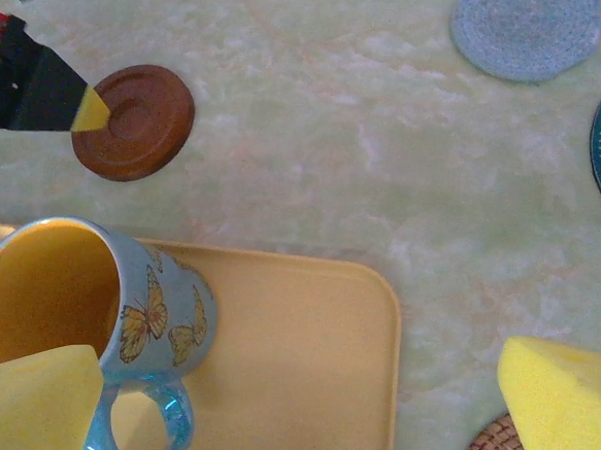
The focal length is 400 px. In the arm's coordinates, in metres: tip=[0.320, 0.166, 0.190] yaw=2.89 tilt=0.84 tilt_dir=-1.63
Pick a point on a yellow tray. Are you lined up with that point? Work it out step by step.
Yellow tray: at (299, 352)
Spot straight below the gripper: (356, 362)
Error right in the picture ≈ -0.037 m
Error up in the picture ≈ 0.006 m
Picture right, in the arm's axes = (cos(yaw), sin(yaw)) = (cos(2.89), sin(2.89)) = (-0.969, 0.249)
Picture up, in the arm's axes = (-sin(yaw), cos(yaw)) = (-0.249, -0.969)
Move = error right × picture right + error up × picture up = -0.037 × (-0.969, 0.249) + 0.006 × (-0.249, -0.969) = (0.034, -0.015) m
Target = tip + move = (0.320, 0.166) + (0.034, -0.015) = (0.354, 0.151) m
Distance to move = √(0.034² + (-0.015)²) = 0.037 m
Lined up (within 0.02 m)? 0.037 ≥ 0.02, so no
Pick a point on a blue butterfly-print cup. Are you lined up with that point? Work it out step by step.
Blue butterfly-print cup: at (155, 318)
Spot straight below the gripper: (356, 362)
Error right in the picture ≈ -0.089 m
Error up in the picture ≈ 0.021 m
Picture right, in the arm's axes = (cos(yaw), sin(yaw)) = (cos(2.89), sin(2.89)) = (-0.969, 0.249)
Picture up, in the arm's axes = (-sin(yaw), cos(yaw)) = (-0.249, -0.969)
Move = error right × picture right + error up × picture up = -0.089 × (-0.969, 0.249) + 0.021 × (-0.249, -0.969) = (0.081, -0.043) m
Target = tip + move = (0.320, 0.166) + (0.081, -0.043) = (0.401, 0.123) m
Distance to move = √(0.081² + (-0.043)²) = 0.092 m
Lined up (within 0.02 m)? 0.092 ≥ 0.02, so no
